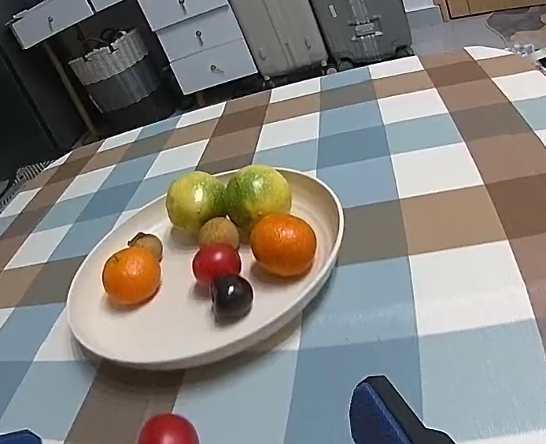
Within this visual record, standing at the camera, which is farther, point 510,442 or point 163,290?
point 163,290

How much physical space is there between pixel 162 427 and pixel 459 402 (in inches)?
5.57

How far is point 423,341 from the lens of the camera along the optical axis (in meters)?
0.241

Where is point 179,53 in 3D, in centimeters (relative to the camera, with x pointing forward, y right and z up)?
(206.4, -39.5, 76.2)

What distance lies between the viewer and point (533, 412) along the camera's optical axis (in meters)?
0.186

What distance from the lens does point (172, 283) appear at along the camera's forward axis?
0.341 m

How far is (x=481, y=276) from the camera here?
0.264 m

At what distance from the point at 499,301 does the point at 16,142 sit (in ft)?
8.581

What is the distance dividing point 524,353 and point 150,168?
446 mm

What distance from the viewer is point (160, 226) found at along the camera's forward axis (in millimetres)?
400

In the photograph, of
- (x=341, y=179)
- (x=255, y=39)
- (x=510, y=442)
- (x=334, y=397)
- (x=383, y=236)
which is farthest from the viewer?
(x=255, y=39)

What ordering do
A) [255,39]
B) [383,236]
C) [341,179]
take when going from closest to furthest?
1. [383,236]
2. [341,179]
3. [255,39]

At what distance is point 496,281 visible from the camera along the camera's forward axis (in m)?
0.256

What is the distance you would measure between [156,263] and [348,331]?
150 mm

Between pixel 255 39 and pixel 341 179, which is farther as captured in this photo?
pixel 255 39

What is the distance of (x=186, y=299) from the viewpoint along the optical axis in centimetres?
32.1

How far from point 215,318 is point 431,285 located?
13.4 centimetres

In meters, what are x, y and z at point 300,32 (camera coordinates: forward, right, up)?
(1.911, 0.138, 0.783)

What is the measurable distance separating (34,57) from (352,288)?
2.460m

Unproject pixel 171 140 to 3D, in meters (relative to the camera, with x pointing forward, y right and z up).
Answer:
(0.597, -0.125, 0.104)

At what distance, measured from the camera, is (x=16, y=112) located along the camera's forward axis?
7.291ft

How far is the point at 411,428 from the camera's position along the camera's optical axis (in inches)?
3.66

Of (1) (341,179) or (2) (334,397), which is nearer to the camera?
(2) (334,397)
